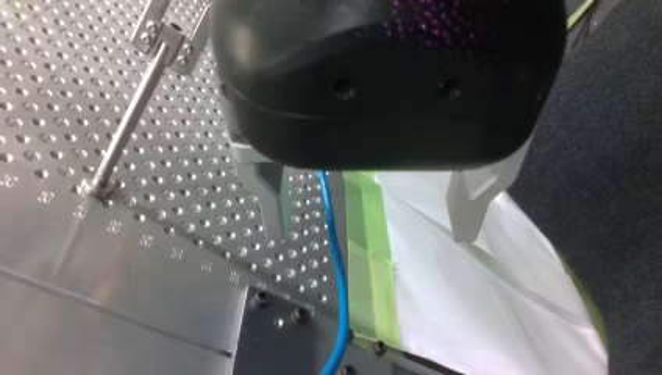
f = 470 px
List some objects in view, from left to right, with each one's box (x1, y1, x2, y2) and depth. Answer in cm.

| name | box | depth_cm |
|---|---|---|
| metal rod | [87, 42, 170, 195] | 26.8 |
| green tape | [345, 172, 401, 348] | 41.4 |
| white cloth | [376, 172, 607, 375] | 54.5 |

